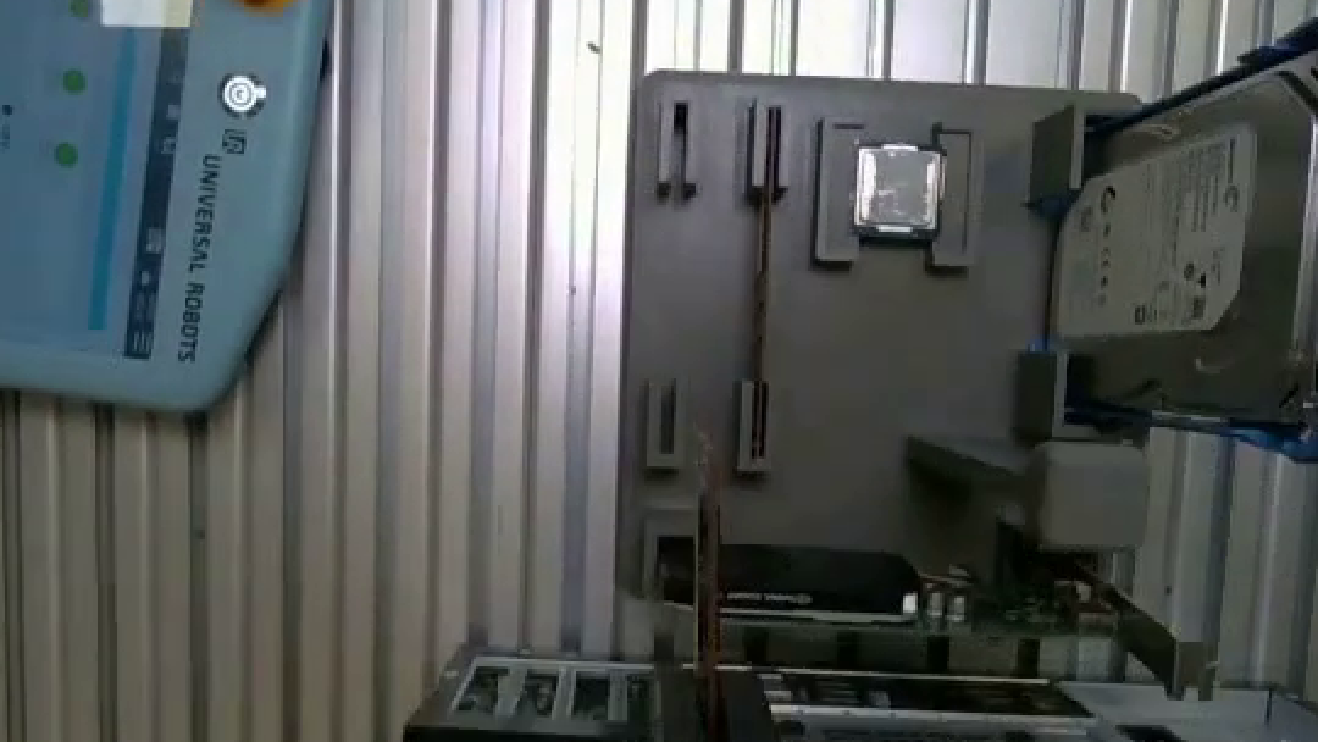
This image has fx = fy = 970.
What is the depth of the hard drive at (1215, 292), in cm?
28.5
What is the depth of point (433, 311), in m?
0.402
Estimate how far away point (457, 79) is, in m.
0.393
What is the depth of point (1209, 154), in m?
0.289
